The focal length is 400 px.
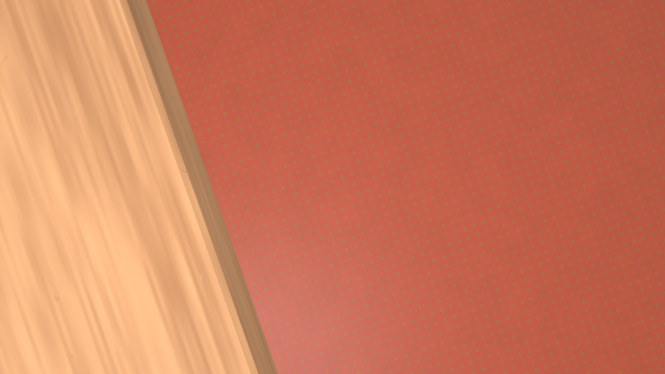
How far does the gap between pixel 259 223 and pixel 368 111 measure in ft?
1.071

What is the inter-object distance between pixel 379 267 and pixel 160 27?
26.62 inches

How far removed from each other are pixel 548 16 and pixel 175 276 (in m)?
0.952

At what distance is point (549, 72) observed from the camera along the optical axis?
84.3 centimetres

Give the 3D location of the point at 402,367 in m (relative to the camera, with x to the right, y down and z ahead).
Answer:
(0.146, 0.376, 0.832)

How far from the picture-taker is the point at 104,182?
0.482 feet

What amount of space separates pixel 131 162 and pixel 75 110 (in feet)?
0.092

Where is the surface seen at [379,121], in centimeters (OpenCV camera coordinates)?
(9.9, -13.8, 83.6)

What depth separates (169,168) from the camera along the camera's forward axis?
0.147m

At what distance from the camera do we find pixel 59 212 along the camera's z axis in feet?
0.481

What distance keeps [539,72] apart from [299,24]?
51.5 cm

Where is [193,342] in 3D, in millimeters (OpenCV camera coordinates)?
(-51, 57, 147)

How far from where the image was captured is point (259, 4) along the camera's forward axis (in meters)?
0.834

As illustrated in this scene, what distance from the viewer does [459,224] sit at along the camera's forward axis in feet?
2.746

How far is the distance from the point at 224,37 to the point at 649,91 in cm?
90.4

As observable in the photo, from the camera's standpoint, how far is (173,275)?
147 mm

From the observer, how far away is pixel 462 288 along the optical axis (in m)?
0.836

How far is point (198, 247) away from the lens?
14.7 cm
